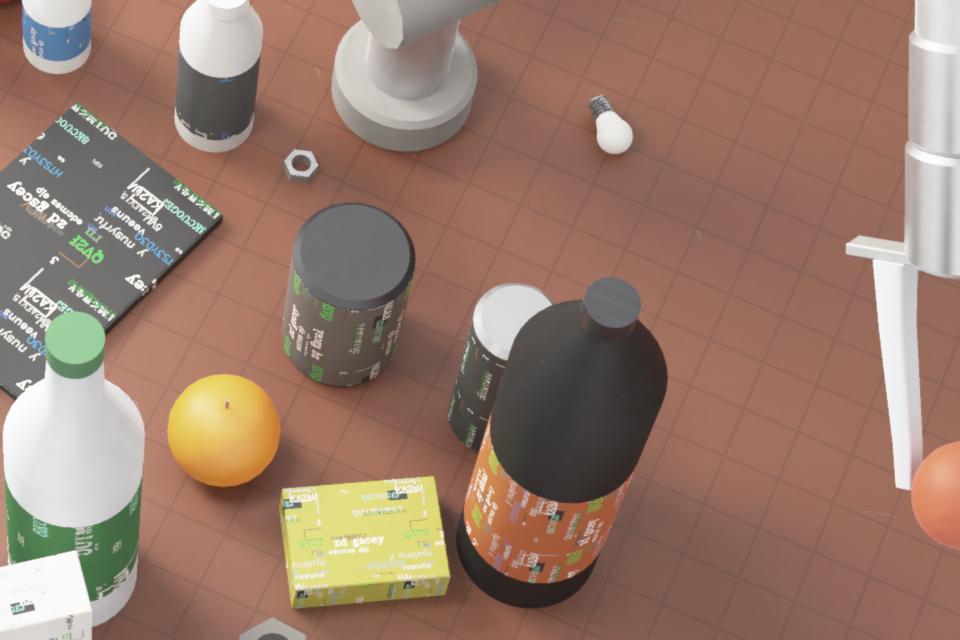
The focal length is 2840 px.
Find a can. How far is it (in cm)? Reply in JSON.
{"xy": [347, 293], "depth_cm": 168.6}
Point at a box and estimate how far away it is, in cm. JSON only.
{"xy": [363, 542], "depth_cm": 169.9}
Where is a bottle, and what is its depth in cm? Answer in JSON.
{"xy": [561, 446], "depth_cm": 153.0}
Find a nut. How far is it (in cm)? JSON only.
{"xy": [304, 159], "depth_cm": 184.8}
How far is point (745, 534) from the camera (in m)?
1.768
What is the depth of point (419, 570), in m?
1.695
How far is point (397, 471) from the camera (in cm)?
175.7
